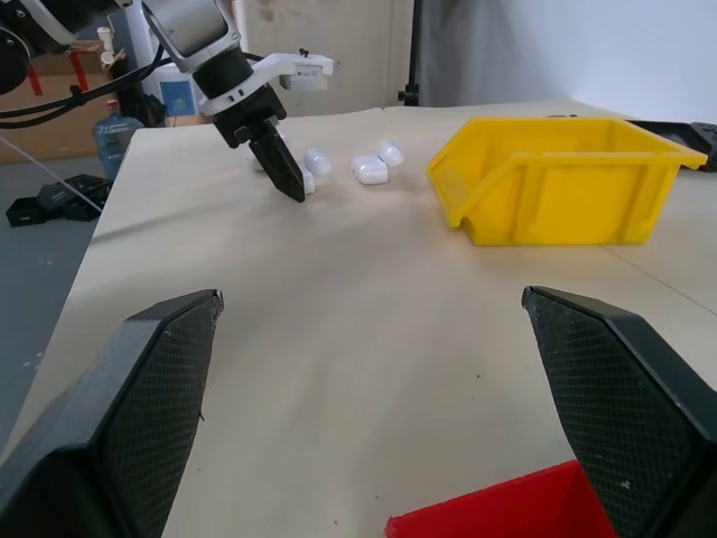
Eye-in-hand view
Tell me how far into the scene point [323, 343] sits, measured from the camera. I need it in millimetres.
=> 257
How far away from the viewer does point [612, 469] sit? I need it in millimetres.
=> 70
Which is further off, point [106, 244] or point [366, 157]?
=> point [366, 157]
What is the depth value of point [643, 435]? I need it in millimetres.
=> 63
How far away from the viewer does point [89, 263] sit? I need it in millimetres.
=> 335
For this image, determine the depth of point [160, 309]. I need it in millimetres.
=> 82
